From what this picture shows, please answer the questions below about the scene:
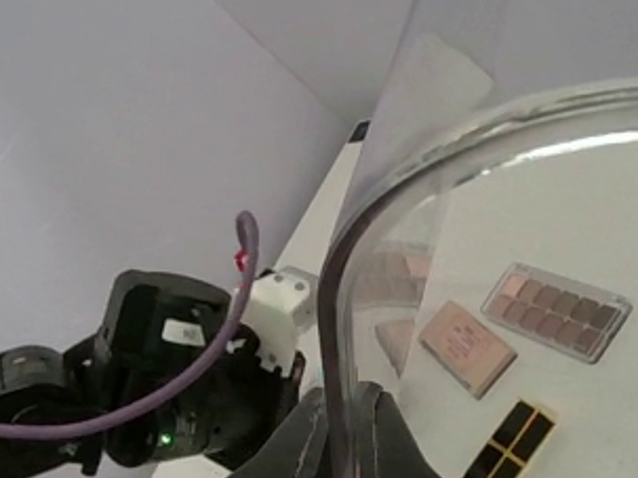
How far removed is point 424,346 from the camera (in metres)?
0.708

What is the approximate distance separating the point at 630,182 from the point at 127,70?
576 millimetres

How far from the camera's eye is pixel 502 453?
548mm

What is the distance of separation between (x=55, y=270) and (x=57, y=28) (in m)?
0.257

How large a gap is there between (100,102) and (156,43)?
0.099m

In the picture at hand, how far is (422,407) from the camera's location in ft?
2.187

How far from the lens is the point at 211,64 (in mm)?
1018

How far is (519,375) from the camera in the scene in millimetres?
606

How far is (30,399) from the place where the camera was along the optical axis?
0.475m

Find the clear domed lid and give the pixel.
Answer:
[596,118]

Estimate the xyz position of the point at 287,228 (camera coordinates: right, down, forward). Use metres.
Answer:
(-0.039, -0.012, 1.065)

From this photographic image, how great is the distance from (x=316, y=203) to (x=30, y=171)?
332 millimetres

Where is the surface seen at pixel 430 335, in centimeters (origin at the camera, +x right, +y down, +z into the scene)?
(9.6, 8.3, 70.1)

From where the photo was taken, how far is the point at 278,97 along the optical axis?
106.8 centimetres

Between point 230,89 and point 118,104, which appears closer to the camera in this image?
point 118,104

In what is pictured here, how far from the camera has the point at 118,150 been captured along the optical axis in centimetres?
95.3
